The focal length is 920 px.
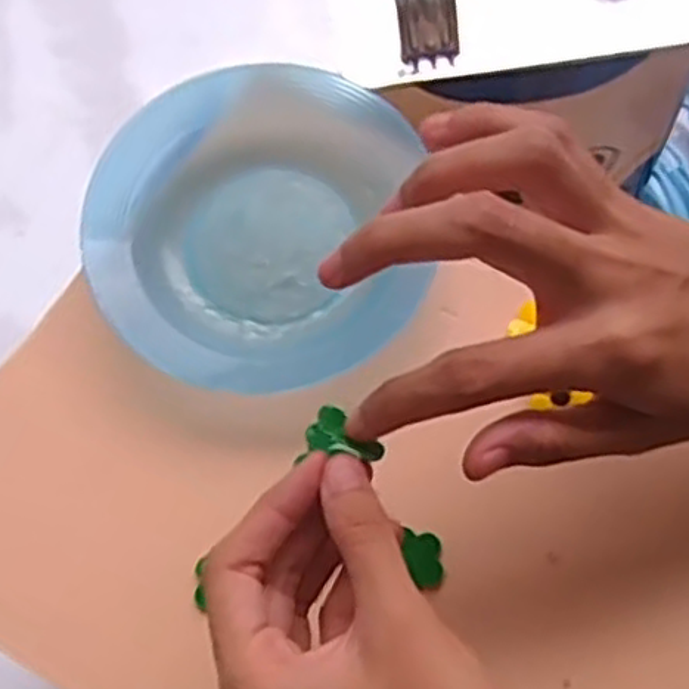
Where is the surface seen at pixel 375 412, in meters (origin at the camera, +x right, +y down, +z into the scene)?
(0.009, 0.020, 0.264)

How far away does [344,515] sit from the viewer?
9.95 inches

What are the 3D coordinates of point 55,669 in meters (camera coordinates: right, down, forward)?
(-0.100, 0.114, 0.322)

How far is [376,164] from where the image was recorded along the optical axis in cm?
36.9

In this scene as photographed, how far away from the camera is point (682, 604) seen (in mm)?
308

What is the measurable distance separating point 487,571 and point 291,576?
3.31 inches

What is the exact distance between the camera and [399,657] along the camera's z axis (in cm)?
23.1

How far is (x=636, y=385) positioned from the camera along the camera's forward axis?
0.801 ft

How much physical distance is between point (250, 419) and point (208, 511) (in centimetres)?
3.7

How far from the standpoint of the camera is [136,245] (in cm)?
35.9

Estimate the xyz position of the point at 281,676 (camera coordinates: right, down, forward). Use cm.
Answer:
(-1.6, 8.6, 23.3)

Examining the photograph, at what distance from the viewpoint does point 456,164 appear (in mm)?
245

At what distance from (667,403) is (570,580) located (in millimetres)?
96

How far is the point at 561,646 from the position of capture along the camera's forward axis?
12.18 inches

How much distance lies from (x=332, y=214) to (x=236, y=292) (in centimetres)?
4.9

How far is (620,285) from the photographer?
0.798ft

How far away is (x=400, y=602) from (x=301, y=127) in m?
0.204

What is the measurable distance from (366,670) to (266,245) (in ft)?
0.610
